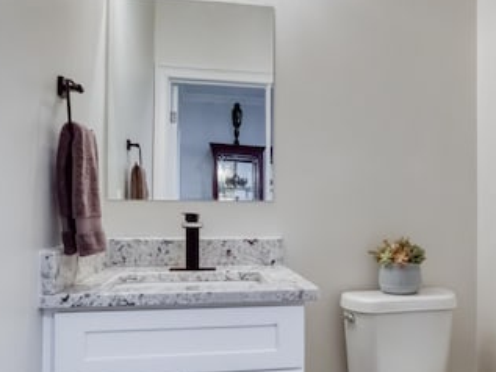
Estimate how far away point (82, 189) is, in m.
1.279
